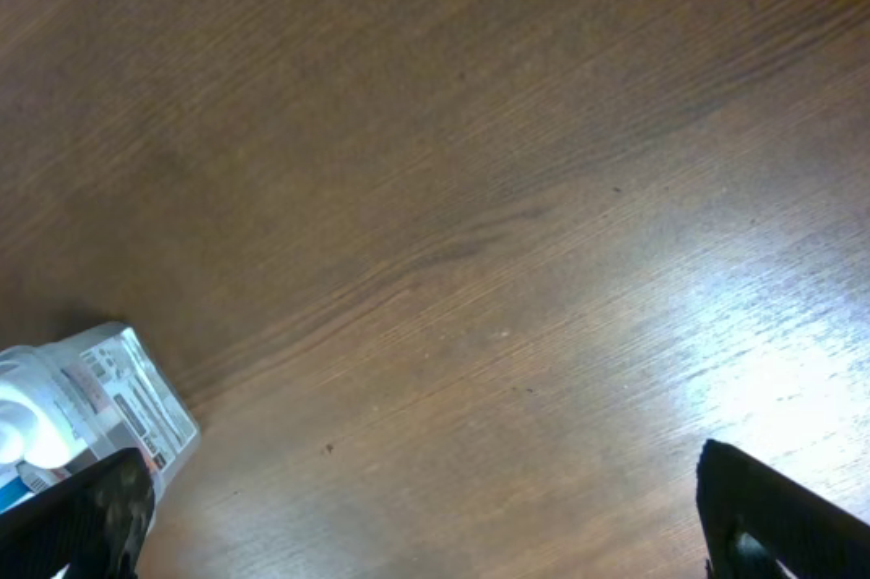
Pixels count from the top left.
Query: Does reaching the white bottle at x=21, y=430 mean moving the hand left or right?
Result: left
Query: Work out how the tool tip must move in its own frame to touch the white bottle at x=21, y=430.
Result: 8.2 inches left, 4.7 inches down and 6.0 inches forward
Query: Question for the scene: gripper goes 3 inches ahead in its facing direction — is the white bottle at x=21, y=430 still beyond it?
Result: yes
